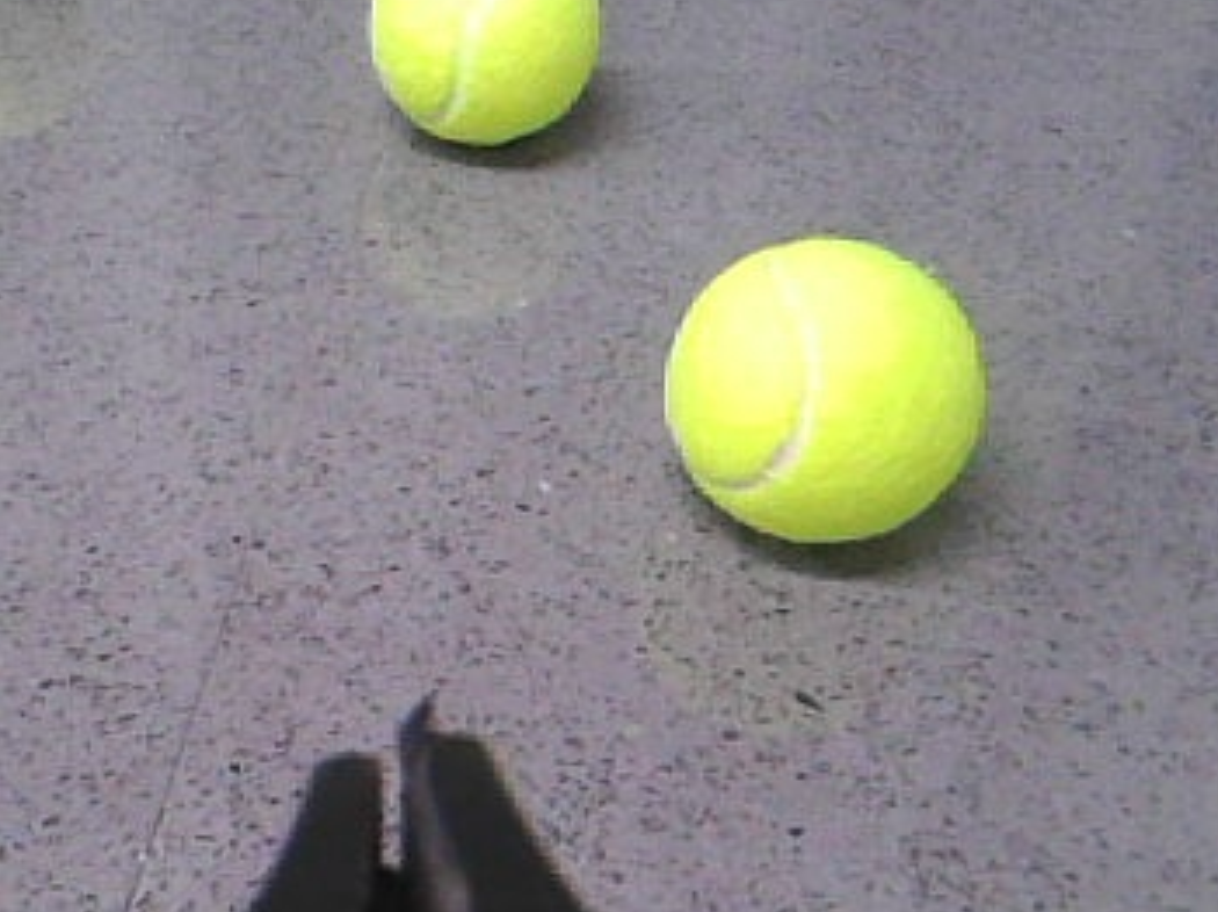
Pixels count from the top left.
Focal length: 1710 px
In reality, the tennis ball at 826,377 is 2.6 inches wide.
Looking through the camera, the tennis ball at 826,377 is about 13.9 inches away.
